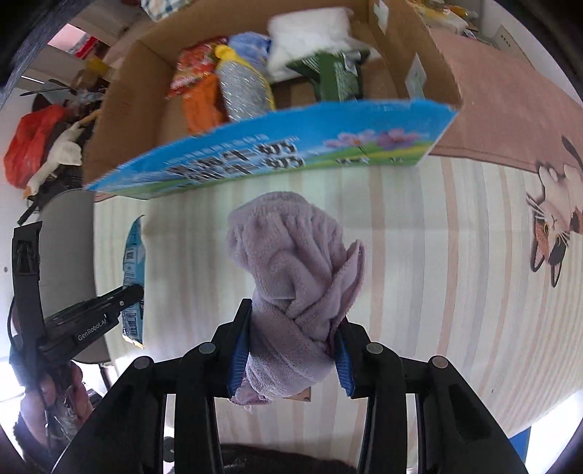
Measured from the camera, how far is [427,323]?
183 mm

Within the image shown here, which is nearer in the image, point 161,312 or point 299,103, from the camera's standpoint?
point 299,103

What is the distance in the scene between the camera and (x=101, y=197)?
0.30 metres

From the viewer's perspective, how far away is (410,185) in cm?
18.6

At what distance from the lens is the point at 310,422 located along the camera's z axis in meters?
0.21

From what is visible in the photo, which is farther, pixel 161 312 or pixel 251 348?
pixel 161 312

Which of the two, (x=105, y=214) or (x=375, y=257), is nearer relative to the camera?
(x=375, y=257)

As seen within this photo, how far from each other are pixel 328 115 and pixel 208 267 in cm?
19.7

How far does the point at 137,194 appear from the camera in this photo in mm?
229

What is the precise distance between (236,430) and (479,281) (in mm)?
364

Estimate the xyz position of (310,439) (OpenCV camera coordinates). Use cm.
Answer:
(2.7, 24.9, 21.4)

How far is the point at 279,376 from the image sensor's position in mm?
93

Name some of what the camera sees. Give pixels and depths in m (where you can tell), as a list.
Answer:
- red bag (32,142)
- bunched lilac towel (295,255): 0.100 m
- green packet (335,76): 0.140 m
- silver pouch (240,87): 0.167 m
- white cloth (310,32)

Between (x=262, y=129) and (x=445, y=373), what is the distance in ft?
0.48

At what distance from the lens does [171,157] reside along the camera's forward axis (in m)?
0.14

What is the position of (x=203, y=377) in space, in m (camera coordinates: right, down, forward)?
(-0.028, 0.042, 0.061)

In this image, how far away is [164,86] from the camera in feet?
0.84
